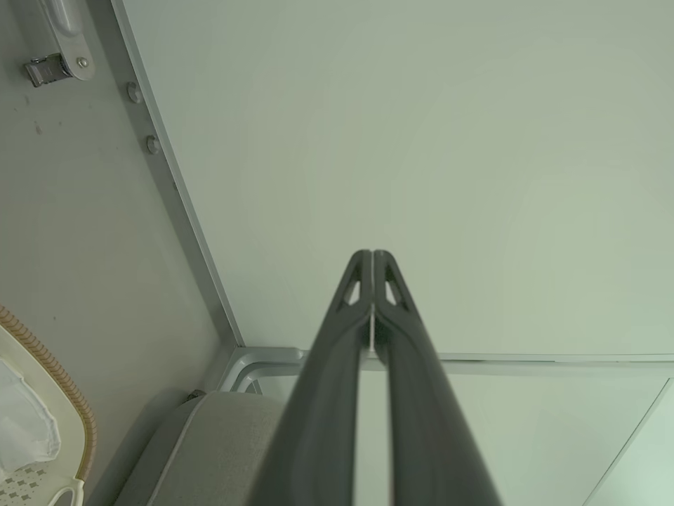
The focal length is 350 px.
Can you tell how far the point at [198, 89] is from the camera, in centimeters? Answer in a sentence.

Relative to the camera, the point at [198, 89] sits at a depth of 58.8 cm.

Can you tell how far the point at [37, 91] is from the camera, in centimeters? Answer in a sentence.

Relative to the camera, the point at [37, 91] sits at a depth of 48.8 cm.

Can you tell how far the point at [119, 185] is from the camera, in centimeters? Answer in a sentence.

Relative to the camera, the point at [119, 185] sits at a depth of 64.4 cm.

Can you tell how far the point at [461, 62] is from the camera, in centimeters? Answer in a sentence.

Relative to the camera, the point at [461, 62] sits at a depth of 49.4 cm.

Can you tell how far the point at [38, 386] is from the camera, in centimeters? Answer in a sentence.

Relative to the camera, the point at [38, 386] sits at a depth of 38.1 cm.

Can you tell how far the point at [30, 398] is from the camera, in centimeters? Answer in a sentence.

Relative to the camera, the point at [30, 398] sits at a depth of 38.7 cm.

